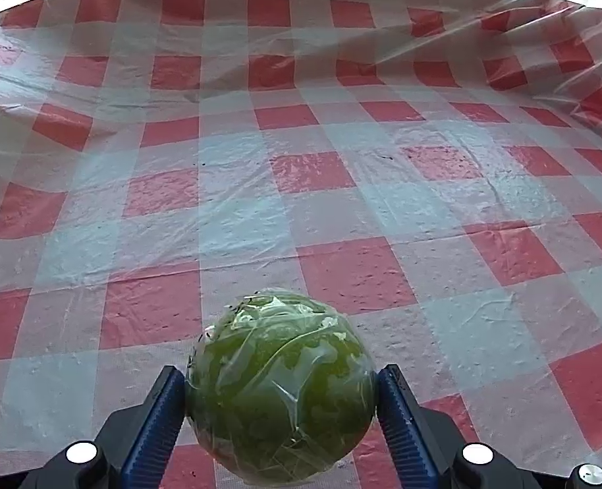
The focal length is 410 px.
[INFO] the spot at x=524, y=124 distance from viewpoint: 411 mm
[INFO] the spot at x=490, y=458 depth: 68 mm
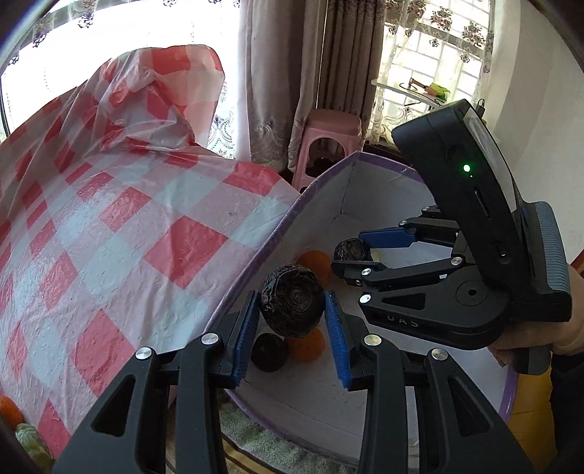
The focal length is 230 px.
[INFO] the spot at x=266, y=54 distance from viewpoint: 660 mm
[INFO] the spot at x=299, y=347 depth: 197 mm
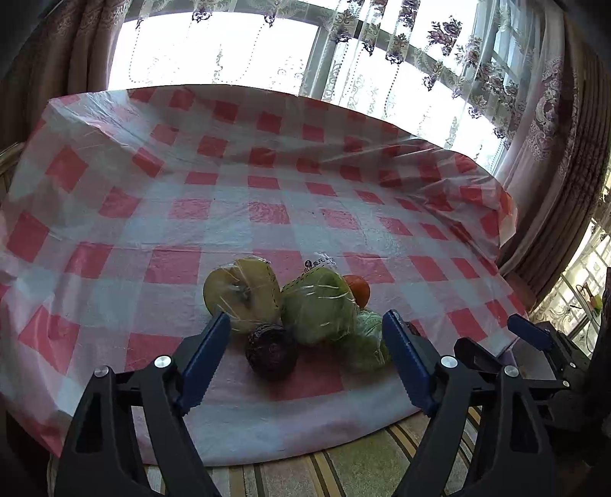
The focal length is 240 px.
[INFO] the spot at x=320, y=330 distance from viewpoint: 167 mm
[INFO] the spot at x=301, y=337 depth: 170 mm
